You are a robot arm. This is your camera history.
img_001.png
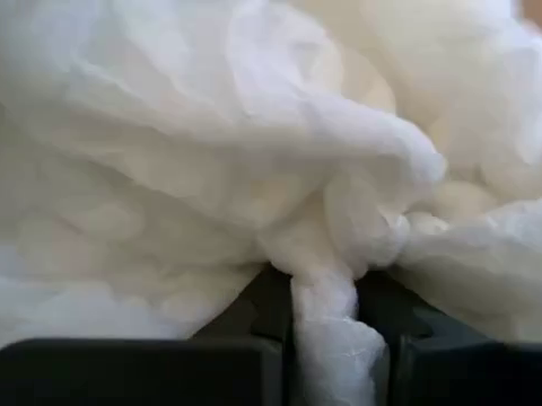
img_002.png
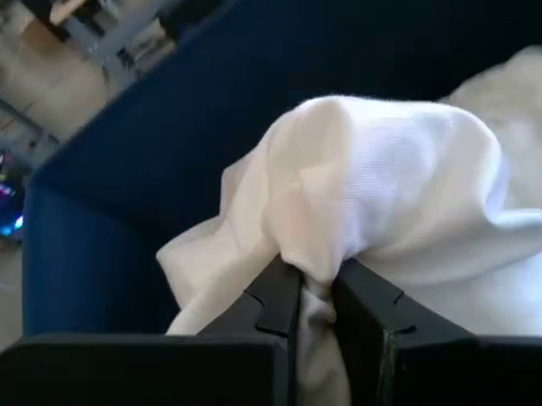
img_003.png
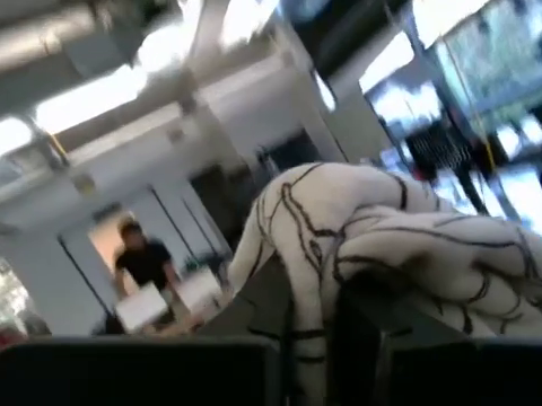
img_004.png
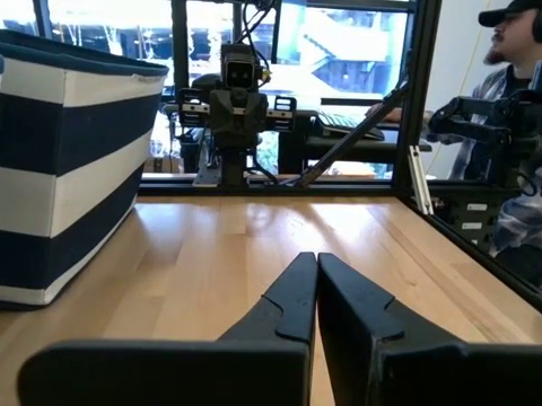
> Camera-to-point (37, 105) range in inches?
11.7 inches
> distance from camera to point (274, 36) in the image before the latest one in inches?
164.3 inches
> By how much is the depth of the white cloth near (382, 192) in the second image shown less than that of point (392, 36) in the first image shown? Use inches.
1.1 inches
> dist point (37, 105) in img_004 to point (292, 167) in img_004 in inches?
35.3 inches
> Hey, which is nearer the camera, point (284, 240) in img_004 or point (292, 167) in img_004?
point (284, 240) in img_004
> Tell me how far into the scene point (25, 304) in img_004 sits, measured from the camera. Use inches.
15.0 inches
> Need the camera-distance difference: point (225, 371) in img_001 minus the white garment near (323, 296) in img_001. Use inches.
-1.7 inches
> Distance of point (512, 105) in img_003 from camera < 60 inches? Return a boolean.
false
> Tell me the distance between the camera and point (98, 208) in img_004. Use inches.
18.1 inches
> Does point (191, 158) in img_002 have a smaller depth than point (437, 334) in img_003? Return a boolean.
false
